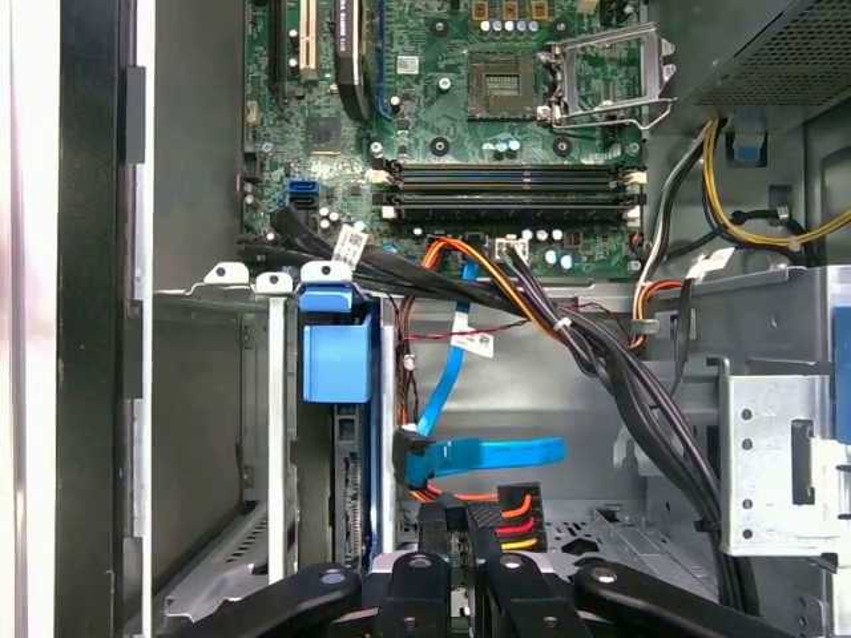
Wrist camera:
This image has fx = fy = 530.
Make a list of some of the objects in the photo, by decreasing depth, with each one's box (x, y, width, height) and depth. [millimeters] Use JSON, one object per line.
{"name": "blue plastic latch", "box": [731, 132, 35, 33], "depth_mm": 335}
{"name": "green motherboard", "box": [243, 0, 401, 280], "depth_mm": 325}
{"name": "silver metal bracket", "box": [537, 23, 140, 107], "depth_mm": 321}
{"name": "yellow cable", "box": [703, 121, 148, 126], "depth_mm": 306}
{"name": "blue plastic latch", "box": [406, 437, 162, 49], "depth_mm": 216}
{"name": "silver metal bracket", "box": [165, 504, 104, 118], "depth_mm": 213}
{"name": "blue plastic latch", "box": [303, 316, 69, 88], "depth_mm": 181}
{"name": "silver metal bracket", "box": [301, 261, 51, 23], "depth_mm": 180}
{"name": "silver metal bracket", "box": [721, 375, 127, 182], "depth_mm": 176}
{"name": "blue plastic latch", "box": [299, 284, 56, 30], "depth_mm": 176}
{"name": "blue plastic latch", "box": [834, 306, 17, 138], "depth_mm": 173}

